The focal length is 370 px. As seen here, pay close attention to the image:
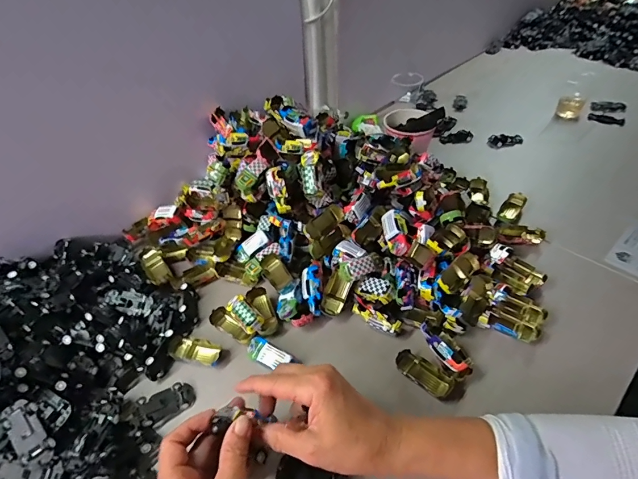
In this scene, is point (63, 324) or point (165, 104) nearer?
point (63, 324)

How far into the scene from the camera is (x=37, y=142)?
600mm

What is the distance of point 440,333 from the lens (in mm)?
432

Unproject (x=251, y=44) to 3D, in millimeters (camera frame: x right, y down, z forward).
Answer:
(-111, -319, 618)

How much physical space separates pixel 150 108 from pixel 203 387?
1.545 feet

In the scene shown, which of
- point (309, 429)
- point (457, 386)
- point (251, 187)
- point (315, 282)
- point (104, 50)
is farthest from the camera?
point (104, 50)

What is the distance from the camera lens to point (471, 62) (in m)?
0.87

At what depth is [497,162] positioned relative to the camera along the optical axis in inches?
29.12

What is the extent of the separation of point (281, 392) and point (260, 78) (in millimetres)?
534

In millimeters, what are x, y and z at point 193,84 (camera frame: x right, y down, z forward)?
(-211, -258, 629)

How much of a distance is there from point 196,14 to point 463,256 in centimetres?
53.5

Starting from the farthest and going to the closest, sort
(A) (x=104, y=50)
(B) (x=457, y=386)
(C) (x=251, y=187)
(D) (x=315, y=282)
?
(A) (x=104, y=50) → (C) (x=251, y=187) → (D) (x=315, y=282) → (B) (x=457, y=386)

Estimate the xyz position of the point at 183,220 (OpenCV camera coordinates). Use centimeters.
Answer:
(-21.2, -2.9, 57.9)

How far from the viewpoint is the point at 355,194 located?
0.54m

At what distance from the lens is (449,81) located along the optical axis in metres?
0.87

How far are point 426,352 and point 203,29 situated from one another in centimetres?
57.9

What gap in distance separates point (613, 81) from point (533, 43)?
0.787 feet

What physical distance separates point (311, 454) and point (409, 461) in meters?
0.08

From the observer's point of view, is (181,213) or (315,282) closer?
(315,282)

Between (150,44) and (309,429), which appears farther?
(150,44)

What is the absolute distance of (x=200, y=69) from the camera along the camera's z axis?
0.62 m

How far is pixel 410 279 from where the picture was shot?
1.466 feet

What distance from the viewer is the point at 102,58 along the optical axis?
59.3cm
